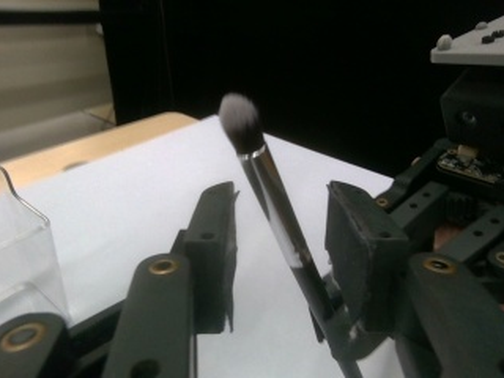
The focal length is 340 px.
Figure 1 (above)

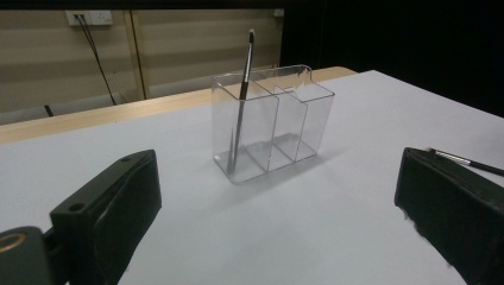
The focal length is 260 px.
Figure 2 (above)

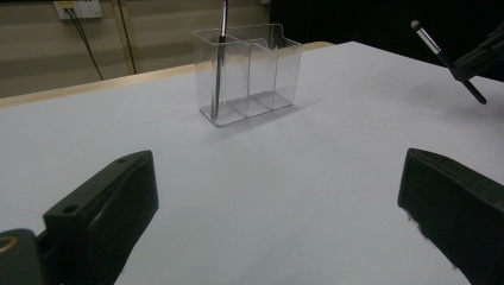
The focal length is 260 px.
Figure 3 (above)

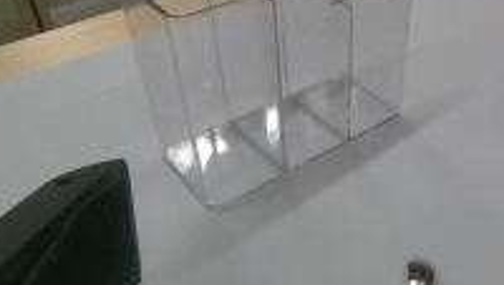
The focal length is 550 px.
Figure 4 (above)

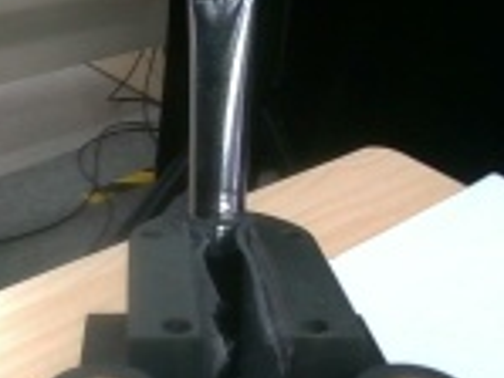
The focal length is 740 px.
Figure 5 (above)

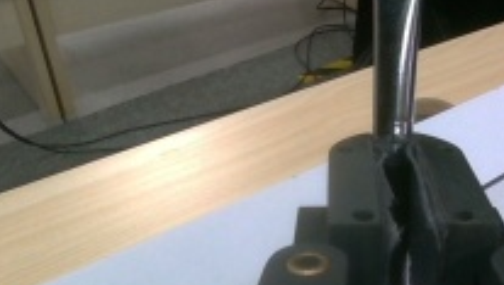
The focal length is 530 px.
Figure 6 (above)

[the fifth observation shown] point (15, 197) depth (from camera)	1696 mm.
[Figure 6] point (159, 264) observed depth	272 mm.
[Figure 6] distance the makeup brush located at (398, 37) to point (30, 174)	1403 mm.
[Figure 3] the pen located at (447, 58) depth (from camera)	336 mm.
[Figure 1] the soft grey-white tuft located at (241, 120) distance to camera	78 mm.
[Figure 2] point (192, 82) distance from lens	1751 mm.
